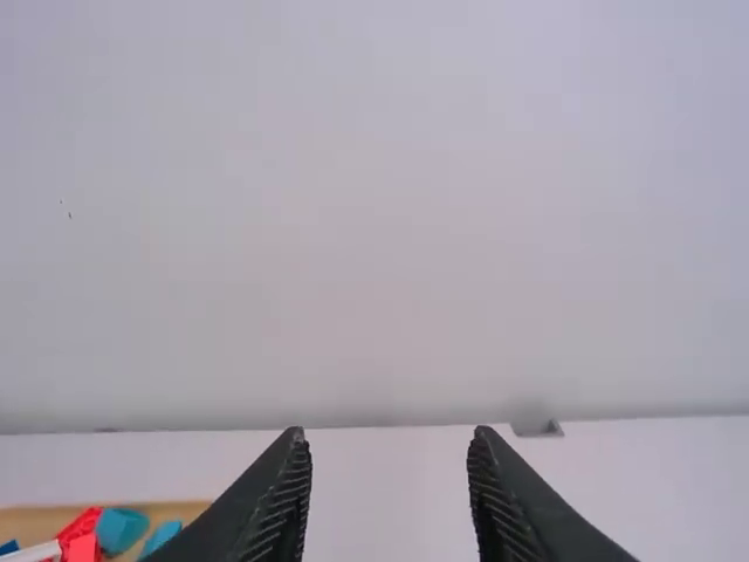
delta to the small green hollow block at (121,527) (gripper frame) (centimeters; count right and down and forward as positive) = (-24.5, 31.4, 20.8)
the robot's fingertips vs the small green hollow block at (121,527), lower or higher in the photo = higher
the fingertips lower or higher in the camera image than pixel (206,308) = lower
